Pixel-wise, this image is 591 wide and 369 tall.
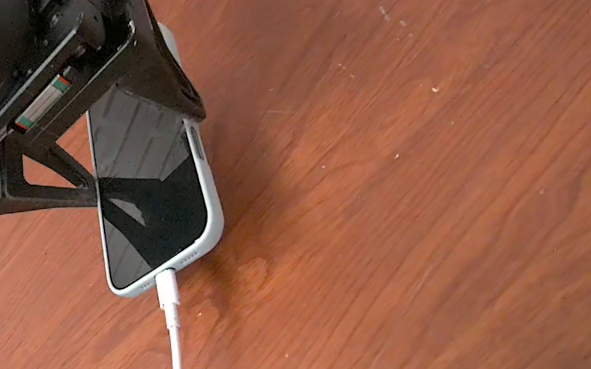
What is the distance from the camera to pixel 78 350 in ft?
0.922

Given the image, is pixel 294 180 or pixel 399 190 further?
pixel 294 180

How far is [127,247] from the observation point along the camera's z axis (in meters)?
0.261

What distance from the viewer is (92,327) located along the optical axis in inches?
11.31

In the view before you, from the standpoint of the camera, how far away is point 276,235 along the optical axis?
27.3cm

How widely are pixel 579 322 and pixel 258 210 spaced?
0.138 meters

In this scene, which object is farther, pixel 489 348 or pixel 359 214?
pixel 359 214

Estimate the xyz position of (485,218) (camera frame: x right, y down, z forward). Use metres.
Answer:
(0.070, 0.014, 0.240)

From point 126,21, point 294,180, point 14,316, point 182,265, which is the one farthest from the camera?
point 14,316

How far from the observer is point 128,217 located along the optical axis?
26.8cm

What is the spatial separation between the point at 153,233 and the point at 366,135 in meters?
0.117

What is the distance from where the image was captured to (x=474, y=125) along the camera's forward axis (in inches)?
10.42

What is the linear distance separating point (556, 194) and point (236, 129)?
16.3 centimetres

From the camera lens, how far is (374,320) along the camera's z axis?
0.231 meters

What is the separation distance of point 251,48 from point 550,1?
160mm

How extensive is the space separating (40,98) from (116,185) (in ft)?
0.304

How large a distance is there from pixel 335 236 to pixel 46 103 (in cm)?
14.7

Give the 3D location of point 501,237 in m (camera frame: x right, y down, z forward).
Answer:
(0.073, 0.021, 0.232)

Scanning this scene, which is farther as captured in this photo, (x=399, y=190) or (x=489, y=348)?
(x=399, y=190)

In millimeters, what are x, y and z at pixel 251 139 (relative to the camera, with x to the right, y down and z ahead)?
(-29, -25, 317)

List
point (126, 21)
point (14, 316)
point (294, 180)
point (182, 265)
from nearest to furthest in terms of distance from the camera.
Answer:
point (126, 21) < point (182, 265) < point (294, 180) < point (14, 316)

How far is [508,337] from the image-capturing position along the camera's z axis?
0.212 metres

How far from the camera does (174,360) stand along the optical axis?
0.795ft
